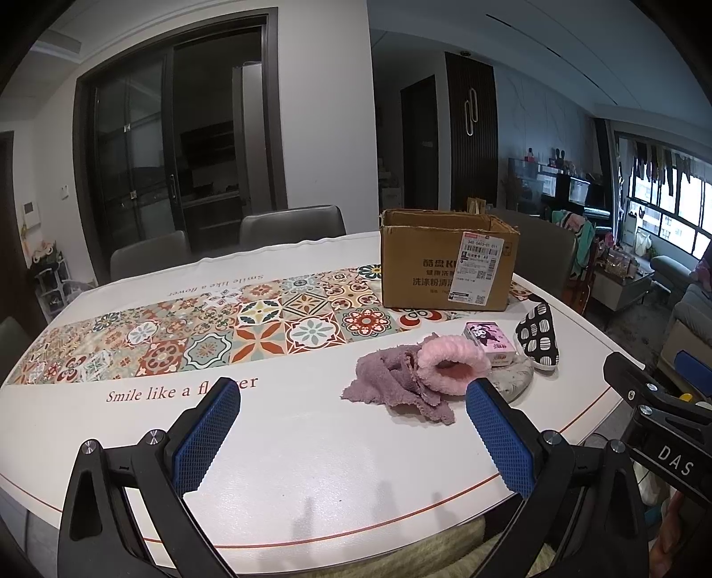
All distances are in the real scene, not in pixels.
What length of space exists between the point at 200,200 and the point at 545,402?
386.1 centimetres

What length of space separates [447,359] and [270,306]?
365 millimetres

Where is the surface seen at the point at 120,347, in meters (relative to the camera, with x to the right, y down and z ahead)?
(-0.471, 0.091, 0.402)

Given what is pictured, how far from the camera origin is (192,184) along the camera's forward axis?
3.087 meters

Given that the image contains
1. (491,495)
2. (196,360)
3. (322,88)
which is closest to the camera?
(491,495)

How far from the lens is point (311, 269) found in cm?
67.1

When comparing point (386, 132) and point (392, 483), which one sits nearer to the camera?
point (392, 483)

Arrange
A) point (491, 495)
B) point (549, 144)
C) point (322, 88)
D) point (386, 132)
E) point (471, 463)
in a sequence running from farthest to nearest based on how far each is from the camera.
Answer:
point (386, 132) → point (549, 144) → point (322, 88) → point (471, 463) → point (491, 495)

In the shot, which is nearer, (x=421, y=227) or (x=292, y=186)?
(x=421, y=227)

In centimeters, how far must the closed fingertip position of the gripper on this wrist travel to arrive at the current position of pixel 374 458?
16.1

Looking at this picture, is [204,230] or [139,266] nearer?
[139,266]

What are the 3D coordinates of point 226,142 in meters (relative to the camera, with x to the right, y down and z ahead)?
(-1.688, -2.145, 2.919)

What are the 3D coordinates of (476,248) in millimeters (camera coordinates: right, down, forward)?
(199, -87, 403)

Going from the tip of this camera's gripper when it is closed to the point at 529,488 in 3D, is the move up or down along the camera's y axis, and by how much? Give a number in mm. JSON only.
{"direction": "down", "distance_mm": 17}

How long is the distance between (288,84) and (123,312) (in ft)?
4.943

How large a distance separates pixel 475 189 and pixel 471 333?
2.865 meters

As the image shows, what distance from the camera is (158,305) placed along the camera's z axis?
21.83 inches

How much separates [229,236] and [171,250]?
9.062ft

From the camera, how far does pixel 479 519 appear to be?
0.164 metres

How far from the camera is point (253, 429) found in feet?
0.888

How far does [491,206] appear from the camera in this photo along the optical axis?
2685 mm

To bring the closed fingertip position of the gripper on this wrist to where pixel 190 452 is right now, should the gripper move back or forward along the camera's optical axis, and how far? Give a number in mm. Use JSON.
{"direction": "back", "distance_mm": 66}

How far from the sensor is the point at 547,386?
287mm

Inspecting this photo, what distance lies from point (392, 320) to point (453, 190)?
2648mm

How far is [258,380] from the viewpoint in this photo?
0.341m

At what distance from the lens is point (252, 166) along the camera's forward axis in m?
1.567

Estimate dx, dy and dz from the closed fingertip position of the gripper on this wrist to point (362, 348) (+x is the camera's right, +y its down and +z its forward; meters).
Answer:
(0.014, 0.032, 0.264)
